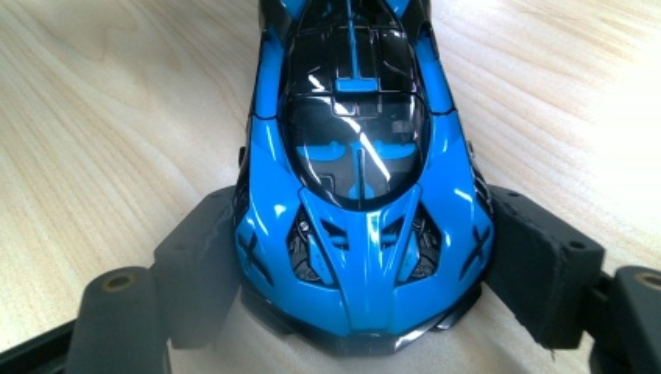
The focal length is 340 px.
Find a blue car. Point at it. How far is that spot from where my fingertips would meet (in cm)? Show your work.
Where the fingertips would meet: at (356, 212), depth ≈ 11.2 cm
Blue car: at (364, 220), depth ≈ 7.6 cm
Forward = object depth - fingertip depth = 7.6 - 11.2 = -3.6 cm
Right of the fingertips ≈ -0.1 cm
Down from the fingertips ≈ -0.1 cm
Straight-line distance = √(forward² + right² + down²) = √((-3.6)² + (-0.1)² + (-0.1)²) = 3.6 cm
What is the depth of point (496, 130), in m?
0.128
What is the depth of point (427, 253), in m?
0.076
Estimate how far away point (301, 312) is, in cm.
7.3
